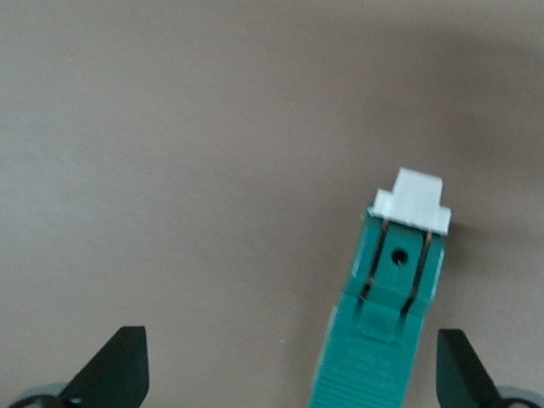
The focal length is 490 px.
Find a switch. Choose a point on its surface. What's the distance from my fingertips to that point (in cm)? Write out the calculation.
Where the fingertips would meet: pixel (292, 357), depth ≈ 16.4 cm
Switch: pixel (383, 357), depth ≈ 23.8 cm
Forward = object depth − fingertip depth = 23.8 − 16.4 = 7.4 cm
Right of the fingertips ≈ 3.9 cm
Down from the fingertips ≈ 2.8 cm
Straight-line distance = √(forward² + right² + down²) = √(7.4² + 3.9² + 2.8²) = 8.8 cm
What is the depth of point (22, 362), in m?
0.264
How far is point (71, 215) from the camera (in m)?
0.291
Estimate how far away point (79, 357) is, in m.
0.265
